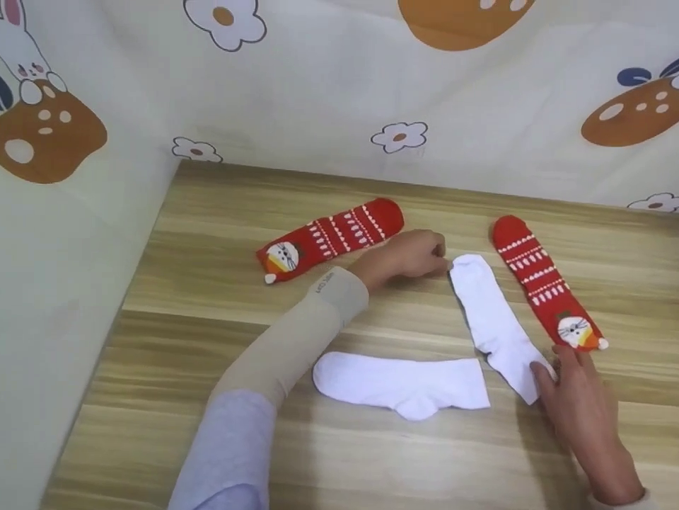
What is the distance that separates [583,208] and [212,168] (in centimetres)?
71.9

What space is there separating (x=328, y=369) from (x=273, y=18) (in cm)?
45.4

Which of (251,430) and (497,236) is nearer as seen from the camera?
(251,430)

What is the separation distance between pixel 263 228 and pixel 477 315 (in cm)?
39.6

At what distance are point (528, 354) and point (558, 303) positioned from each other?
112mm

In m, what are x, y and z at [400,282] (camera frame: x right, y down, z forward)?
(0.104, 0.046, 0.618)

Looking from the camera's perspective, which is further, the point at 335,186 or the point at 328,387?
the point at 335,186

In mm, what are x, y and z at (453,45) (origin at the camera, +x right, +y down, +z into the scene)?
(122, -223, 388)

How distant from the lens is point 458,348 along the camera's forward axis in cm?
57.3

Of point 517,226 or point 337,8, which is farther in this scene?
point 517,226

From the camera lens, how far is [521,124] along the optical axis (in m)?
0.530

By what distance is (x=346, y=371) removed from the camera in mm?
548

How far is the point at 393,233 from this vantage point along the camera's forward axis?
66.0 cm

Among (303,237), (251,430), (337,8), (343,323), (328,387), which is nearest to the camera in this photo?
(251,430)

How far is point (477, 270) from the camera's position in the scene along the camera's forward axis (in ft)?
2.039

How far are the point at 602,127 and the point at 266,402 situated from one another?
0.576m

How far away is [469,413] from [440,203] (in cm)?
36.3

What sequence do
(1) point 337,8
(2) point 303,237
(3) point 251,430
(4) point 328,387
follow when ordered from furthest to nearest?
1. (2) point 303,237
2. (4) point 328,387
3. (1) point 337,8
4. (3) point 251,430

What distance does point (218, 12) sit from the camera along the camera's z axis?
1.327 feet

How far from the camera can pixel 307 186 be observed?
2.301 feet

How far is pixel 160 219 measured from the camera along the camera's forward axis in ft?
2.203

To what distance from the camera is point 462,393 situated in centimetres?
53.6

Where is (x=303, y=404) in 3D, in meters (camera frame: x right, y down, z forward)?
(-0.051, 0.215, 0.538)
